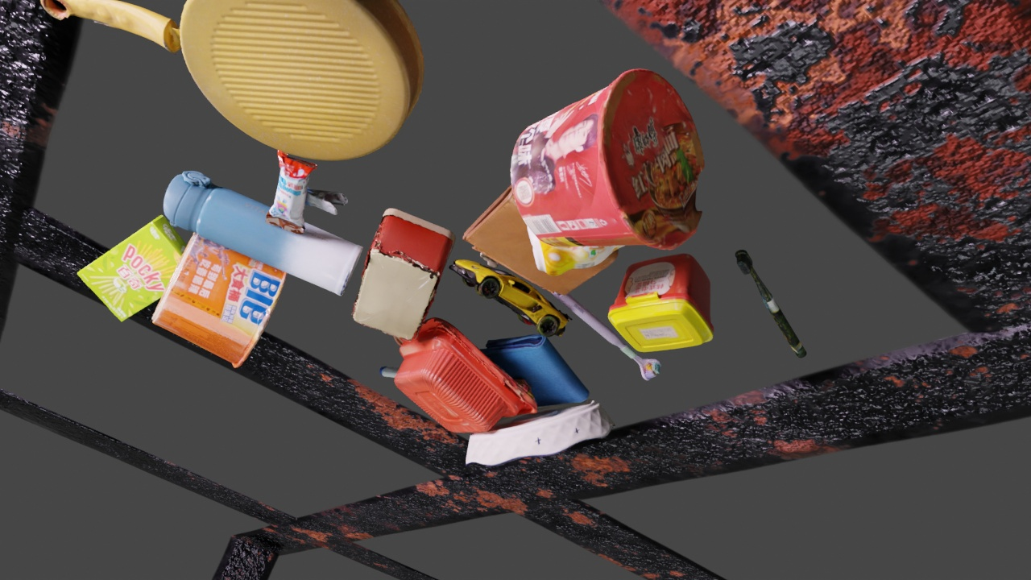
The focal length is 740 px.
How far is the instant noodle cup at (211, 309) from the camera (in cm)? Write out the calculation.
Edge pixels: (242, 254), (196, 345)
Actual size parallel to the image plane ≈ 12.2 cm
Apparent size = √((242 − 196)² + (345 − 254)²) = 102 px
Depth = focal length × actual size / apparent size = 740 × 12.2 / 102 = 88.5 cm
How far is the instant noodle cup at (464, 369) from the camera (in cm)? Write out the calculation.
Edge pixels: (427, 320), (536, 411)
Actual size parallel to the image plane ≈ 18.7 cm
Apparent size = √((536 − 427)² + (411 − 320)²) = 142 px
Depth = focal length × actual size / apparent size = 740 × 18.7 / 142 = 97.5 cm
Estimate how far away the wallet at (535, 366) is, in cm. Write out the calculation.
Edge pixels: (482, 350), (588, 399)
Actual size parallel to the image plane ≈ 15.5 cm
Apparent size = √((588 − 482)² + (399 − 350)²) = 117 px
Depth = focal length × actual size / apparent size = 740 × 15.5 / 117 = 98.0 cm
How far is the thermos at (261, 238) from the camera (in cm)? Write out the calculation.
Edge pixels: (166, 189), (350, 273)
Actual size parallel to the image plane ≈ 23.2 cm
Apparent size = √((350 − 166)² + (273 − 189)²) = 202 px
Depth = focal length × actual size / apparent size = 740 × 23.2 / 202 = 85.0 cm
